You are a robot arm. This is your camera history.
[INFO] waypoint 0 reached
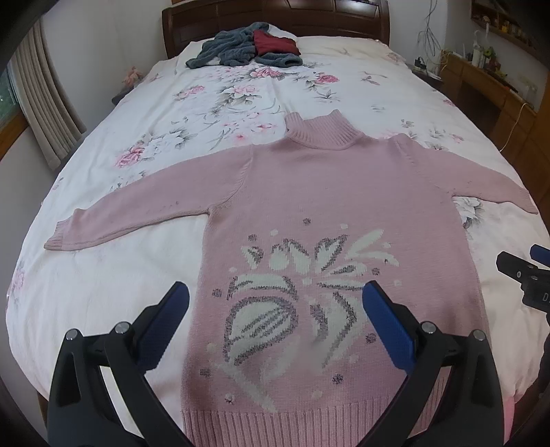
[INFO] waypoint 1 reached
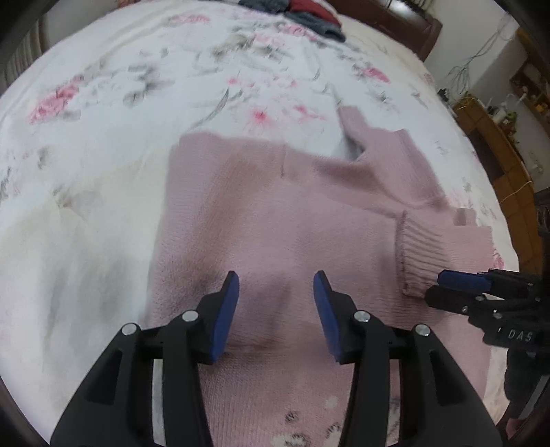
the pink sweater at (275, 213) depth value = 16.3 cm
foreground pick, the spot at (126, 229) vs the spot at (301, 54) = the spot at (126, 229)
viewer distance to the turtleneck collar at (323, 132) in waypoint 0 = 44.6 cm
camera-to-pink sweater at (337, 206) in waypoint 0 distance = 32.1 cm
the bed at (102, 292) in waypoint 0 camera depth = 24.0 cm
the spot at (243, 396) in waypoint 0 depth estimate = 17.2 cm
